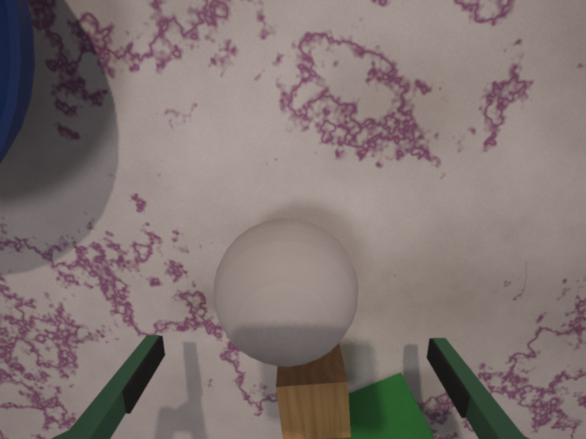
Prompt: Estimate the distance from the camera to the block located at (314, 398). Give it in cm. Tell me briefly.
Response: 13.3 cm, roughly.

Prompt: What depth would a depth sensor at the camera report for point (59, 141)? Give it in cm. Answer in a sentence.
Response: Its depth is about 13.4 cm.

Prompt: What depth would a depth sensor at the camera report for point (345, 317)? Give it in cm. Tell me briefly.
Response: 10.3 cm or so.

Prompt: Where along the depth axis is the ball located at (286, 292), counting from the camera? Give it in cm. Answer in a sentence.
Response: The ball located at (286, 292) sits about 9.4 cm away.

Prompt: camera distance: point (441, 316) less than point (443, 114)?
Response: no

Prompt: Point (7, 247) is how far from the camera? Give it in cm. Answer in a sentence.
Response: The depth is 14.8 cm.

